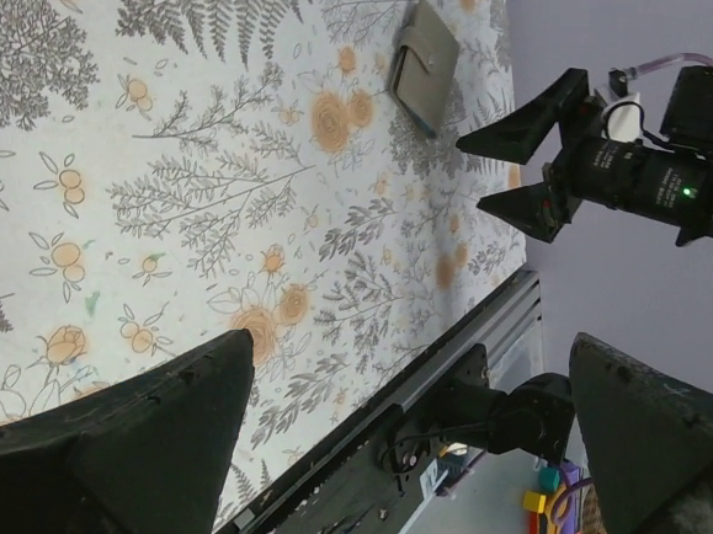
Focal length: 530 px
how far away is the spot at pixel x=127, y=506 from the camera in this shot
Around 8.9 centimeters.
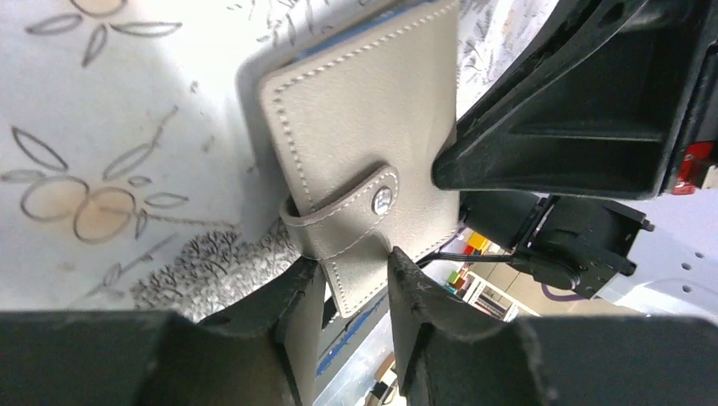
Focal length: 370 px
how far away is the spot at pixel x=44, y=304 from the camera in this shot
Around 7.4 centimeters.
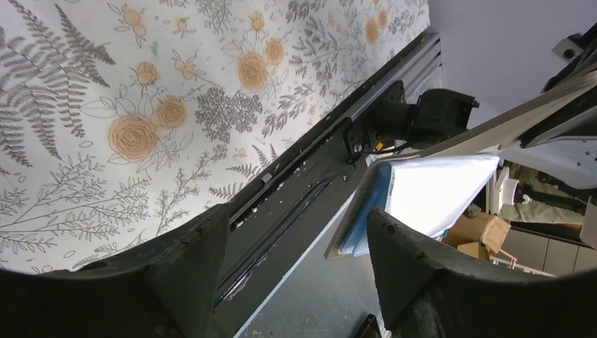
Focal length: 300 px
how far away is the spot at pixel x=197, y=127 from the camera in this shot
Around 30.5 centimeters.
